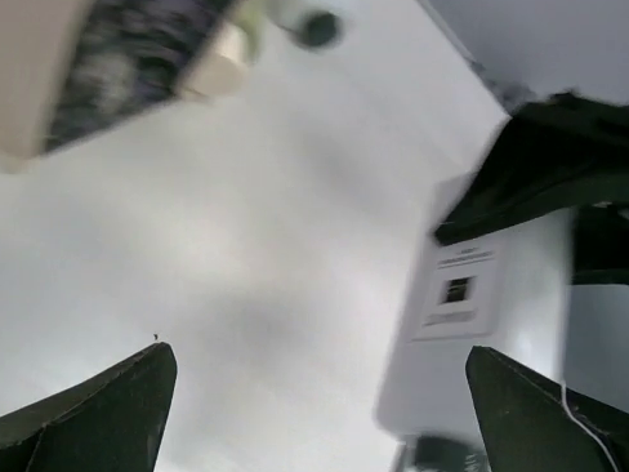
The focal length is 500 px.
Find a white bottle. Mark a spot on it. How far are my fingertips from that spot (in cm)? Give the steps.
Where the fingertips would meet: pixel (324, 360), depth ≈ 14.9 cm
White bottle: pixel (316, 9), depth ≈ 45.9 cm
Ahead = object depth − fingertip depth = 45.9 − 14.9 = 31.0 cm
Right of the fingertips ≈ -1.1 cm
Down from the fingertips ≈ -28.2 cm
Straight-line distance = √(ahead² + right² + down²) = √(31.0² + (-1.1)² + (-28.2)²) = 41.9 cm
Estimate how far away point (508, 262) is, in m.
0.23
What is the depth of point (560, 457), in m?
0.09
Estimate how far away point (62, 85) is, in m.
0.30
